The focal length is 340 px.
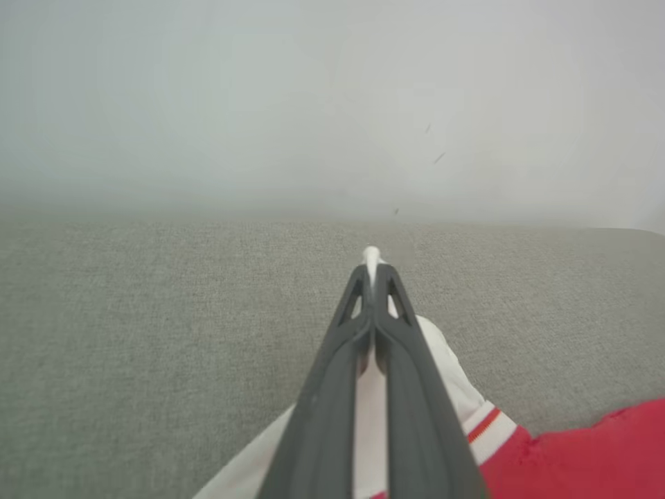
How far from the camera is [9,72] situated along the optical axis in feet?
0.90

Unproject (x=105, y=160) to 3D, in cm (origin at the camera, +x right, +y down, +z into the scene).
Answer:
(-22.0, -8.7, 34.1)

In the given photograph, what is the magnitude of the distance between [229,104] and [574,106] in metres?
0.43

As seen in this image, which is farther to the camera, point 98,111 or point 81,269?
point 98,111

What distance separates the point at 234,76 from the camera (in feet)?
1.02

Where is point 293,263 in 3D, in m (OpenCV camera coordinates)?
(-0.027, 0.009, 0.232)

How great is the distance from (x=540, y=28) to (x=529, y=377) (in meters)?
0.36

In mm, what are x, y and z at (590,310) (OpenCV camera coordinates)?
(210, 50, 255)

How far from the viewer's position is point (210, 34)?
0.28m

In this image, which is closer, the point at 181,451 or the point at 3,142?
the point at 181,451

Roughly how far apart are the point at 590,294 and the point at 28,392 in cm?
37.1

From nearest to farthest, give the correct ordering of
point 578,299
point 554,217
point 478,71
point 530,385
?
1. point 530,385
2. point 578,299
3. point 478,71
4. point 554,217

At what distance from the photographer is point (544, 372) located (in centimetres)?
19.8

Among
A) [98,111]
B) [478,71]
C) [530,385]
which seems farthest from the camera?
[478,71]

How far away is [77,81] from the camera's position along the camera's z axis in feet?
0.95

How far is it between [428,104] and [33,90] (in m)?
0.36

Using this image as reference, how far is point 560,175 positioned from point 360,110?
35.5 centimetres

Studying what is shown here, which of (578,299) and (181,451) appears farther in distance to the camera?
(578,299)

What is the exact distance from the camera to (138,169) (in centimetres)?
35.4

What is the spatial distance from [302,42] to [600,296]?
0.35m

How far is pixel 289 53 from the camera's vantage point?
0.30 m

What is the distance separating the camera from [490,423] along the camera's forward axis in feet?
0.53

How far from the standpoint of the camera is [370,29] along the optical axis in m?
0.30
